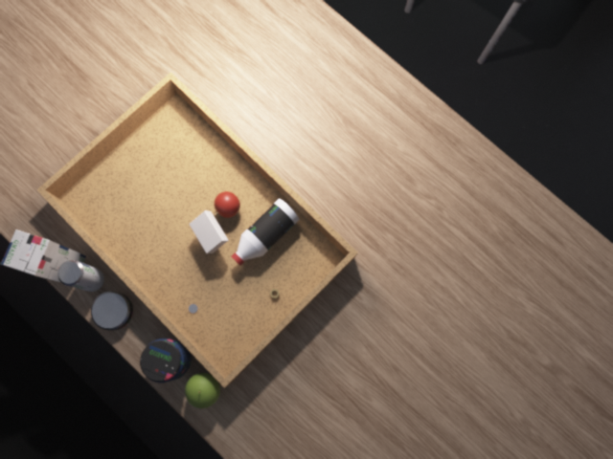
So is the bottle located at column 265, row 231 further from the camera than 0.65 metres, would you say? Return a boolean.
=> true
Q: distance between the jar located at column 165, row 360 and the bottle located at column 265, row 231?
=> I get 0.34 metres.
Looking at this photo, what's the depth of the jar located at column 165, row 360?
=> Maybe 1.15 metres.
Check: the box located at column 208, row 231 nearer than 0.6 metres to camera? Return a boolean.
=> false
Find the distance between the spot at pixel column 134, row 358 and the camera.
=> I'd estimate 1.26 metres.
